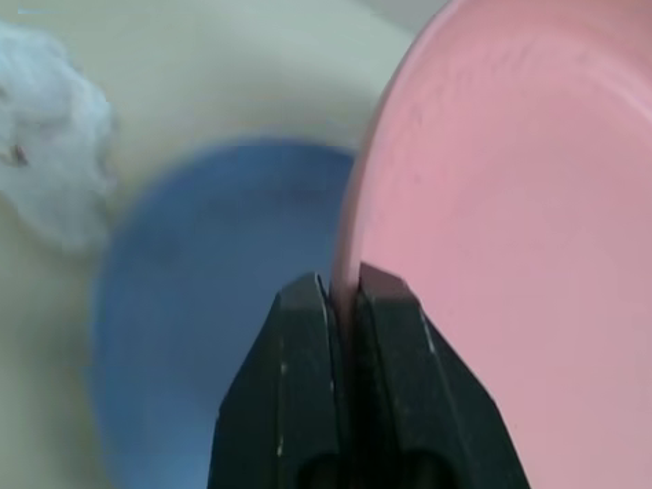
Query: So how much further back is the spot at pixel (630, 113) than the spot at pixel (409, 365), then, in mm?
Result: ~124 mm
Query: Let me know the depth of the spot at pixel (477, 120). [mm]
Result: ~149 mm
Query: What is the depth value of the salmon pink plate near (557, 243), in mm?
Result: ~158 mm
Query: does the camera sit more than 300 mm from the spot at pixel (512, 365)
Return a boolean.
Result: False
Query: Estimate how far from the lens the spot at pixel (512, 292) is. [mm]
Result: ~142 mm
